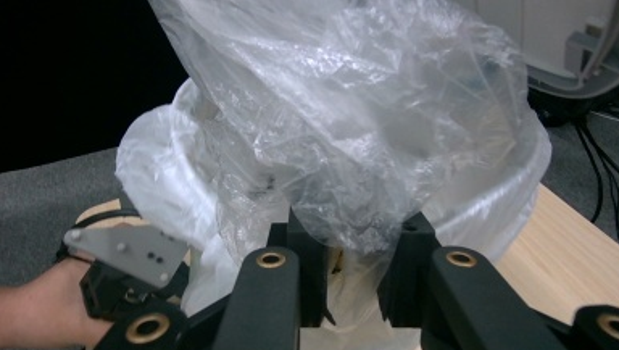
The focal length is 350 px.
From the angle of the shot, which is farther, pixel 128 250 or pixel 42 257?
pixel 42 257

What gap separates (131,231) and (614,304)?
0.49 meters

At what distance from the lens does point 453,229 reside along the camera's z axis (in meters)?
0.15

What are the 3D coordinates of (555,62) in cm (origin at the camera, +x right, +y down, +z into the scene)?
(12.9, -5.9, 18.1)

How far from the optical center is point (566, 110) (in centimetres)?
149.3

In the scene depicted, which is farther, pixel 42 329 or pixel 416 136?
pixel 42 329

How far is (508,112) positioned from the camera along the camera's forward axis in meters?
0.11

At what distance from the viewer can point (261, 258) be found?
7.3 centimetres

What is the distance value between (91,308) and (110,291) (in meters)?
0.02

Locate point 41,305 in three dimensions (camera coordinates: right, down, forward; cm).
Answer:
(-21.6, 10.5, 28.1)

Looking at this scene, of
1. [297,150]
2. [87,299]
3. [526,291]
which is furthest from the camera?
[526,291]

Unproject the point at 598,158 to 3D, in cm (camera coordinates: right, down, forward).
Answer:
(122.7, -6.8, 145.9)

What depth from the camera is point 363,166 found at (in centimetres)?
8.9

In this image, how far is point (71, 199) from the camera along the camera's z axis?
125.0cm

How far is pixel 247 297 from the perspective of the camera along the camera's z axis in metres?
0.06

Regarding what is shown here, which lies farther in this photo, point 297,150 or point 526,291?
point 526,291

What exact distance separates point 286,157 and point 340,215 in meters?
0.02

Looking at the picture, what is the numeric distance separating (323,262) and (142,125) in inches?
7.19

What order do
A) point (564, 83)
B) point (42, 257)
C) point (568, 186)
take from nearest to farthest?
point (564, 83) → point (42, 257) → point (568, 186)

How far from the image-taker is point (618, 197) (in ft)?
4.32

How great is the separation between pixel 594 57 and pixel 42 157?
1272 millimetres

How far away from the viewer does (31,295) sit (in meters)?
0.28

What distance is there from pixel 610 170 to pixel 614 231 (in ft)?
1.11
